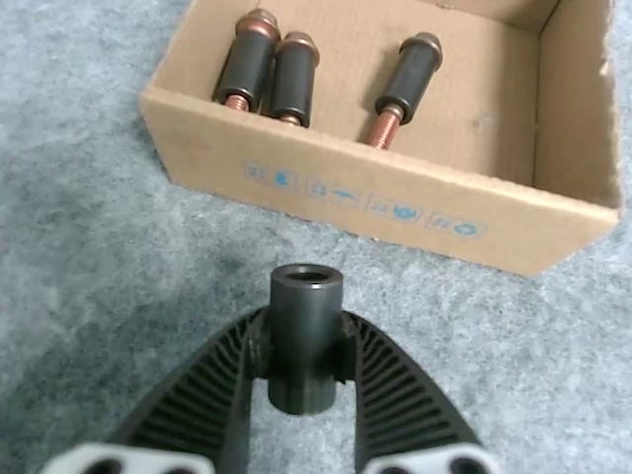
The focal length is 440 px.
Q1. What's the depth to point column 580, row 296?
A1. 18 centimeters.

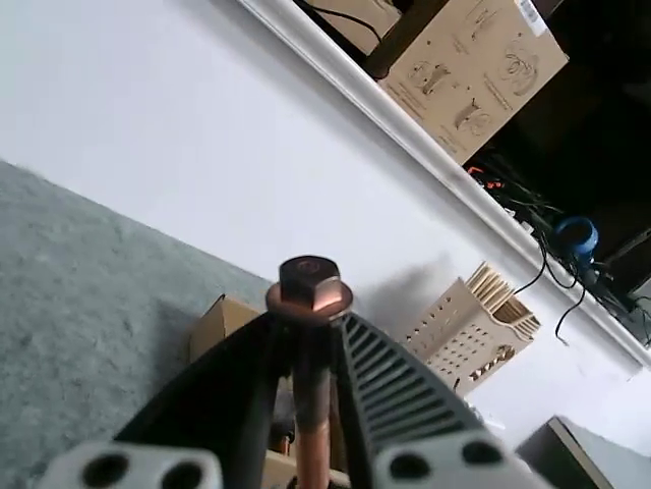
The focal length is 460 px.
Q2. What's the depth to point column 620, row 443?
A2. 142 centimeters.

